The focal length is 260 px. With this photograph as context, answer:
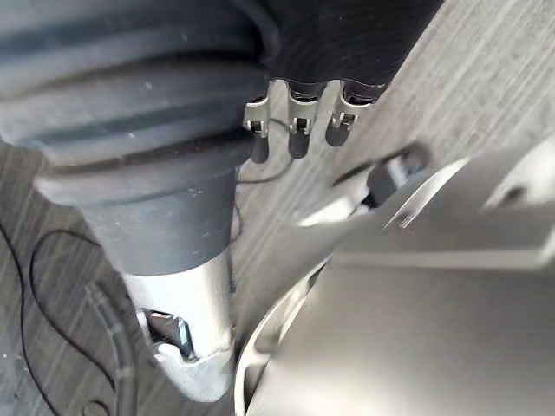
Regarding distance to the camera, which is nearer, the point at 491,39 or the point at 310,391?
the point at 310,391

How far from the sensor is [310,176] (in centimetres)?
56.5

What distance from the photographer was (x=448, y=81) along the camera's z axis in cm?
49.3

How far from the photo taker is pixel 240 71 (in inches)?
1.71

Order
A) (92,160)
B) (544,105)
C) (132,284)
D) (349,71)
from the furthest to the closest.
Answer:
(544,105) > (349,71) > (132,284) > (92,160)

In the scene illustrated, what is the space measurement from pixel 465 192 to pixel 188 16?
5.66 inches

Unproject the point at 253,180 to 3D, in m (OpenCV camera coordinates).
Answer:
(-0.036, -0.084, 0.592)

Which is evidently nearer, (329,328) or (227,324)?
(227,324)

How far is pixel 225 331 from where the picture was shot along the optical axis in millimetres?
89

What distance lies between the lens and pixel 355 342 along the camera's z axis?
9.8cm

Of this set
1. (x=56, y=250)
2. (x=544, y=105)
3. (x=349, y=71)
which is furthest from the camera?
(x=56, y=250)

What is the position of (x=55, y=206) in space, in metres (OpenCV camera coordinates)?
(-0.580, -0.030, 0.713)

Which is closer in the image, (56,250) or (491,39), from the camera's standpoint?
(491,39)

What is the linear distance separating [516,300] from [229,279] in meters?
0.083

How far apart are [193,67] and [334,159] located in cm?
54.4

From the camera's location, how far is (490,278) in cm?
8.4

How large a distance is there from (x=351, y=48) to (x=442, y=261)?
0.081m

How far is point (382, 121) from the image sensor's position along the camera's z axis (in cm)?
52.4

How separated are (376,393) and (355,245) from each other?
74 millimetres

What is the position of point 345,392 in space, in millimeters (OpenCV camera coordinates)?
(25, 58, 86)

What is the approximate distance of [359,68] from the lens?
81mm

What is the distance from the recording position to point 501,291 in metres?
0.079
